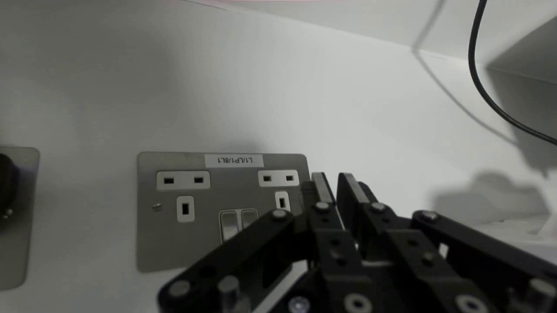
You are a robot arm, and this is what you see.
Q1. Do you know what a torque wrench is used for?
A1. It's used to tighten a bolt or nut to a set torque.

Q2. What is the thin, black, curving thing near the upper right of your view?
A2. It looks like a cable.

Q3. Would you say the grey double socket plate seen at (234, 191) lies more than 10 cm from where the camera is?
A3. Yes

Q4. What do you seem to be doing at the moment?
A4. I seem to be reaching towards a wall socket, though I can't tell whether it's to press a switch or plug something in.

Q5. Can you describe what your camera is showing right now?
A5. My black gripper is in front of a white wall with a grey double power socket that appears upside down, part of another grey plate at the left edge, and a black cable at the upper right.

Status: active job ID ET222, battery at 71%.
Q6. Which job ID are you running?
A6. I'm running job ET222.

